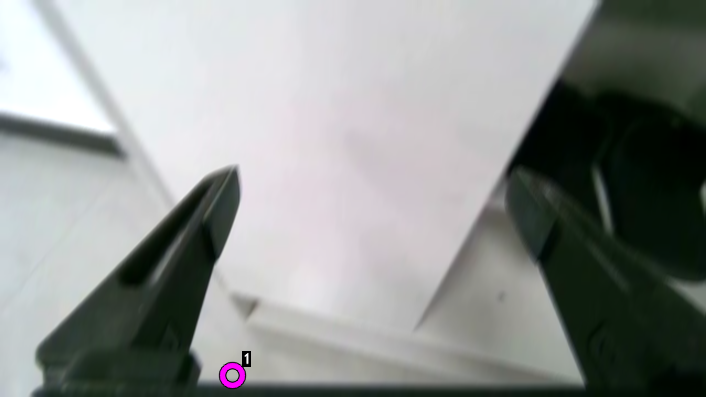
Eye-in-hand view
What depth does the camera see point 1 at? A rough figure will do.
Approx. 0.51 metres
